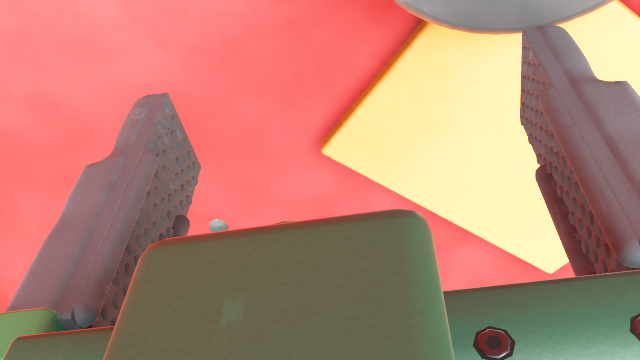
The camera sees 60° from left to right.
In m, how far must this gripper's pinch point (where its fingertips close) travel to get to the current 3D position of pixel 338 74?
0.08

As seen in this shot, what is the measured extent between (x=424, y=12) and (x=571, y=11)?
43 mm

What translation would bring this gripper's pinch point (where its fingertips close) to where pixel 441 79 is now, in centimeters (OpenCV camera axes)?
(4.2, -1.9, 6.7)

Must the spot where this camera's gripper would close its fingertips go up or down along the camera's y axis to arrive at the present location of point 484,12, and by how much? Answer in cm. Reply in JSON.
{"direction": "up", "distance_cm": 2.9}

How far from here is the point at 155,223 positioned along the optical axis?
135 mm

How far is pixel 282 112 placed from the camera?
247 millimetres

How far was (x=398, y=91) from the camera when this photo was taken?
0.23 metres

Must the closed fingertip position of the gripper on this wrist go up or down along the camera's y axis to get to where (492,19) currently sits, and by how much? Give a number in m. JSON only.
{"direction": "up", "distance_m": 0.027}

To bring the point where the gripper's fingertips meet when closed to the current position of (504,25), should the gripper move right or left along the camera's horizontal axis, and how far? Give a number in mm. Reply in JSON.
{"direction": "right", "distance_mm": 49}

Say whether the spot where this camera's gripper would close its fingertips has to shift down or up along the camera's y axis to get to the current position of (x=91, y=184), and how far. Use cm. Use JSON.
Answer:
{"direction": "down", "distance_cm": 2.2}

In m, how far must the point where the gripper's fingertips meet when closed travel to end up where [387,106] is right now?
0.08

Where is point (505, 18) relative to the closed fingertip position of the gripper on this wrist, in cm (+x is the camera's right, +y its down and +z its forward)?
(4.9, -2.7, 1.1)

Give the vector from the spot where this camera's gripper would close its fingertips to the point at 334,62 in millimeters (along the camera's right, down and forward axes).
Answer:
(-1, -27, 73)

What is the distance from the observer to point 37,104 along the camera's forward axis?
0.25 meters

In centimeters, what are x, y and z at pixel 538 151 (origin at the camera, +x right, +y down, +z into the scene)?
(5.5, -0.7, 14.1)

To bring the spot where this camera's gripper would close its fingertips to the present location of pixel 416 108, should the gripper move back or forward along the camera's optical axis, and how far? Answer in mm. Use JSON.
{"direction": "forward", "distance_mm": 77}

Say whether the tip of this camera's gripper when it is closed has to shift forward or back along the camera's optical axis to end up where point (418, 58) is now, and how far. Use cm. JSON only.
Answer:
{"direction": "forward", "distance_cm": 6.1}

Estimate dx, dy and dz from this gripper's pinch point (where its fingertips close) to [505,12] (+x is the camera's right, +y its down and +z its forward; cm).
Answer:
(4.8, -2.9, 0.9)
